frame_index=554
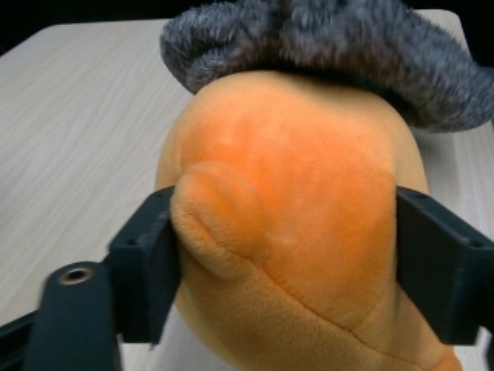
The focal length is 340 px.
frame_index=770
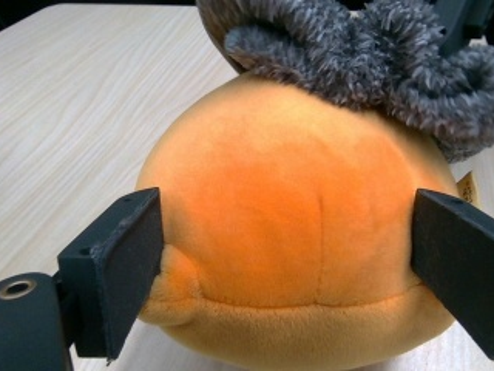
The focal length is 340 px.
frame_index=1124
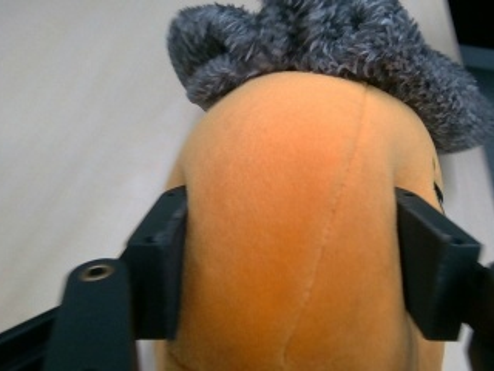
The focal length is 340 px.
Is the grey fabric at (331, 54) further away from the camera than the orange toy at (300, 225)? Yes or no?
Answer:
yes
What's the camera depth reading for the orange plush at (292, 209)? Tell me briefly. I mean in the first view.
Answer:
7.9 cm from the camera.
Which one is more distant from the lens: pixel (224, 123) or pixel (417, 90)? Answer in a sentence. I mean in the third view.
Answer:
Pixel (417, 90) is deeper.
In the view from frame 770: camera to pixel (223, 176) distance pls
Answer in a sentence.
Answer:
Its depth is about 8.8 cm.
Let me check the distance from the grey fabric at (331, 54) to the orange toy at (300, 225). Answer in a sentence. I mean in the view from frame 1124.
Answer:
The distance is about 6.1 cm.
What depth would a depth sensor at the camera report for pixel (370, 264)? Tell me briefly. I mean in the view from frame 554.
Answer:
Close to 8.1 cm.
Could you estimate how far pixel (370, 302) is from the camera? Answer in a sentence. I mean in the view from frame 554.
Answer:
I'd say 7.9 cm.
